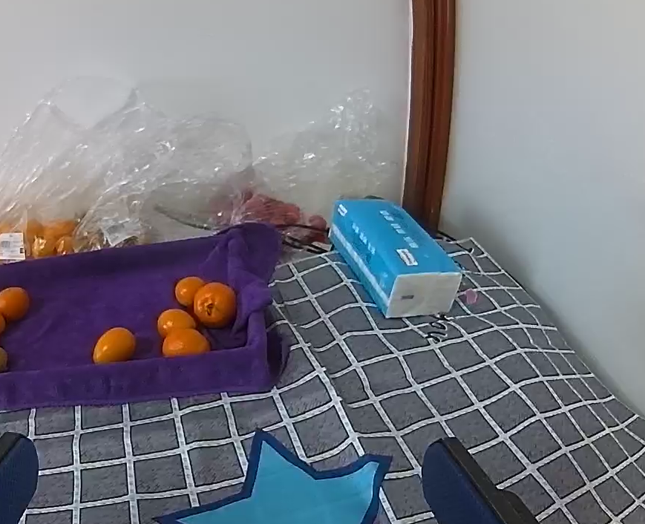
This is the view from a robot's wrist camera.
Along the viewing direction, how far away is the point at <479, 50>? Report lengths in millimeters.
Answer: 601 millimeters.
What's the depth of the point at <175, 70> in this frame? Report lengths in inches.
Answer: 23.1 inches.
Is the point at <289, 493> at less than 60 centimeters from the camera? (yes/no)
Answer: Yes.
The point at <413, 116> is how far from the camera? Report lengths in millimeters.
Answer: 737 millimeters.
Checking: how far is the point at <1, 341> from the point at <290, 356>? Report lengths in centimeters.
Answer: 30.2 centimeters.
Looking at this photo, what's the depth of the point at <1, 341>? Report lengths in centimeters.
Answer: 38.2 centimeters.
